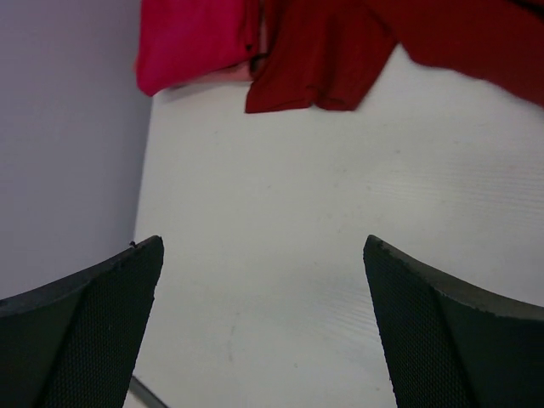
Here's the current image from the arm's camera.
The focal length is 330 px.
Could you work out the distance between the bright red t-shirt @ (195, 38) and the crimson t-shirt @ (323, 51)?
approximately 17.6 cm
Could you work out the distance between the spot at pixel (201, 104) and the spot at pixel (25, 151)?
approximately 26.1 cm
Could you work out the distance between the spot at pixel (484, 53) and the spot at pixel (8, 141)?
approximately 56.7 cm
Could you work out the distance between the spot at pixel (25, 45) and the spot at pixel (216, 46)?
approximately 29.3 cm
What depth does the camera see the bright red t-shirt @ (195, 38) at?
approximately 40.6 cm
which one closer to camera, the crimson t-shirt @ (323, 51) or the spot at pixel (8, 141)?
the crimson t-shirt @ (323, 51)
